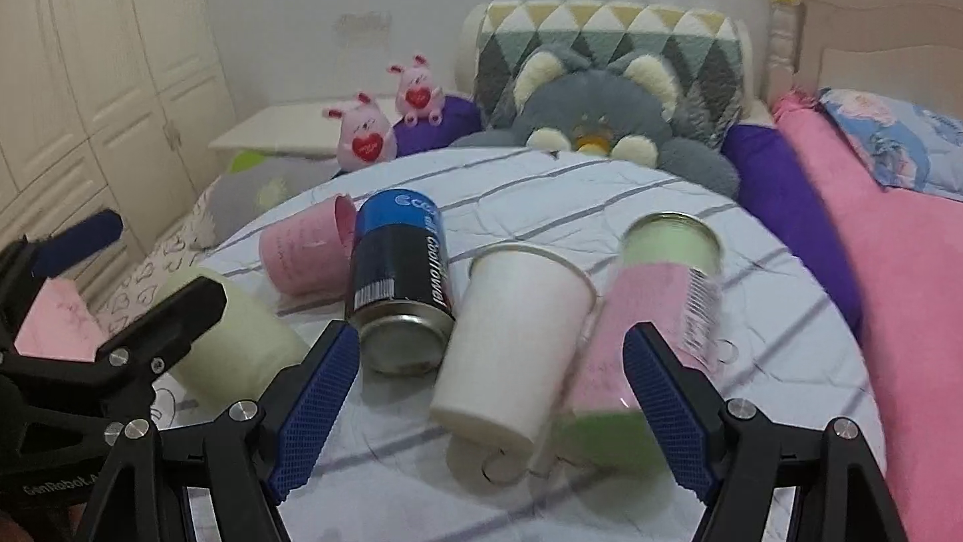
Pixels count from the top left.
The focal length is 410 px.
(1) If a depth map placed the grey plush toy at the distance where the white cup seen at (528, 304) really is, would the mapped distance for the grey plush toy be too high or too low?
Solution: Too low
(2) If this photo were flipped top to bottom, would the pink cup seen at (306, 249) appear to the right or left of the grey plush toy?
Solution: Left
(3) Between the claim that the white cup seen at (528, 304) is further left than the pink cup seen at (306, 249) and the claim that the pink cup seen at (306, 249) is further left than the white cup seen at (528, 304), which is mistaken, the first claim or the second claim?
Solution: The first claim
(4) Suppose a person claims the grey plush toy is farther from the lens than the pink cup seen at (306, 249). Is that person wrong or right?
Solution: Right
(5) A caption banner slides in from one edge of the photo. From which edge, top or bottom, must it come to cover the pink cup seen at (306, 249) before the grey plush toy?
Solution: Bottom
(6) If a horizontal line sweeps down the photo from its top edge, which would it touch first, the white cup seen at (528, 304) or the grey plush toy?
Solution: The grey plush toy
